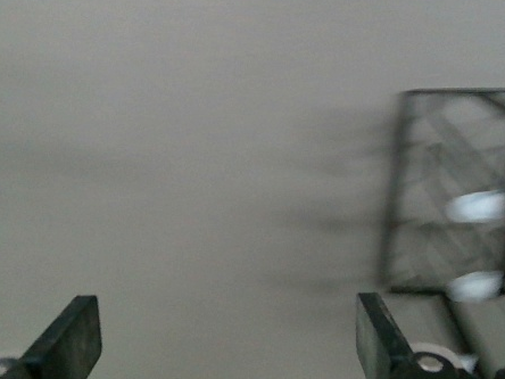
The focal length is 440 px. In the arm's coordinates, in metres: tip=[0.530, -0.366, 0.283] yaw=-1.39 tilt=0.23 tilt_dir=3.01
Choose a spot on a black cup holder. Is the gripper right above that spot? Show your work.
Black cup holder: pixel (470, 191)
Spot straight below the gripper: (267, 128)
Gap right in the image ≈ 0.208 m
Gap up in the image ≈ -0.068 m
Image right, in the arm's axes = (cos(yaw), sin(yaw)) = (cos(-1.39), sin(-1.39)) = (0.180, -0.984)
Image up, in the arm's axes = (-sin(yaw), cos(yaw)) = (0.984, 0.180)
Move = gap right × image right + gap up × image up = 0.208 × (0.180, -0.984) + (-0.068) × (0.984, 0.180) = (-0.029, -0.217) m
Goal = tip + move = (0.530, -0.366) + (-0.029, -0.217) = (0.501, -0.583) m
Distance to move = √((-0.029)² + (-0.217)²) = 0.219 m
Lined up (within 0.02 m)? 0.219 ≥ 0.02, so no
